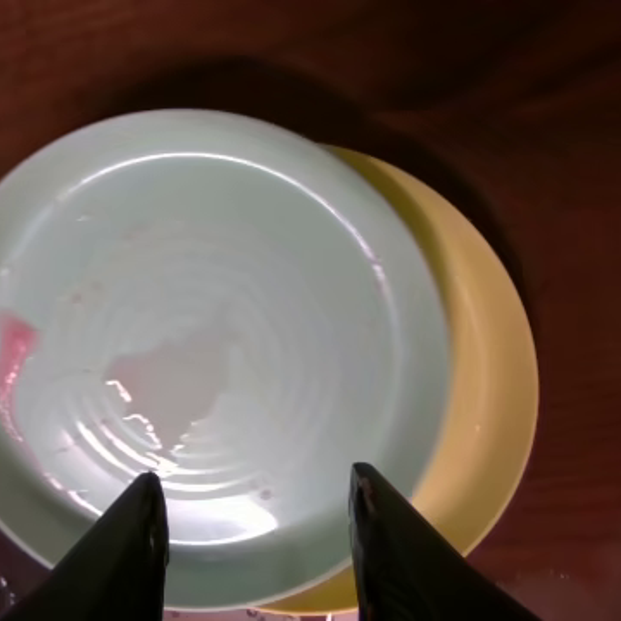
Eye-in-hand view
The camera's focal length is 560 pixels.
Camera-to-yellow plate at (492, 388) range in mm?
205 millimeters
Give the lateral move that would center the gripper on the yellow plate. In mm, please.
right by 91 millimeters
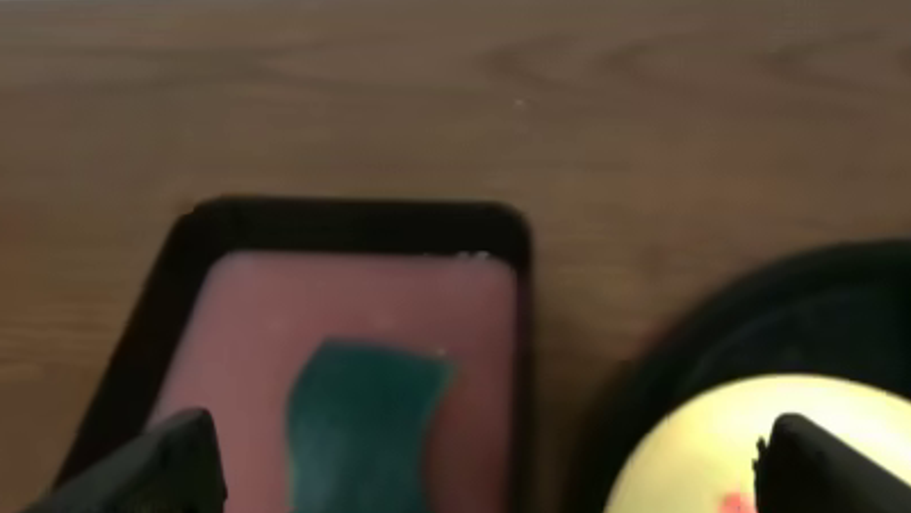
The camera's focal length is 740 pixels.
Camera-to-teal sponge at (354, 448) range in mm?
305 millimeters
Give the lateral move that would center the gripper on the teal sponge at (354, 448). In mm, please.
left by 56 millimeters
